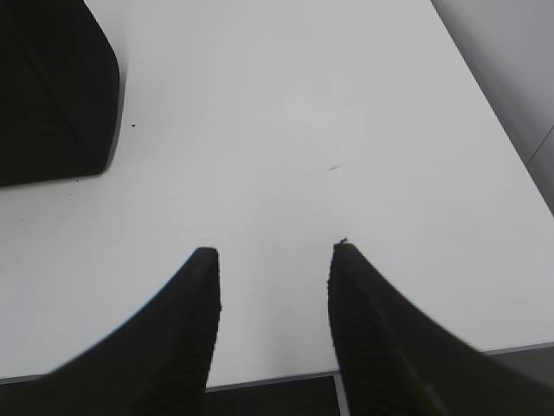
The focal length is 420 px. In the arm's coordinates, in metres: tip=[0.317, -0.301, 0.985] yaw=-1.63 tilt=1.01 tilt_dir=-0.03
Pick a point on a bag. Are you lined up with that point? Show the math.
Bag: pixel (52, 87)
Where the gripper would land, going straight down: (288, 399)
Error right in the picture ≈ -0.150 m
Error up in the picture ≈ 0.174 m
Picture right, in the arm's axes = (cos(yaw), sin(yaw)) = (cos(-1.63), sin(-1.63)) = (-0.059, -0.998)
Picture up, in the arm's axes = (-sin(yaw), cos(yaw)) = (0.998, -0.059)
Move = error right × picture right + error up × picture up = -0.150 × (-0.059, -0.998) + 0.174 × (0.998, -0.059) = (0.183, 0.139) m
Target = tip + move = (0.317, -0.301) + (0.183, 0.139) = (0.500, -0.162) m
Distance to move = √(0.183² + 0.139²) = 0.230 m
Lined up (within 0.02 m)? 0.230 ≥ 0.02, so no
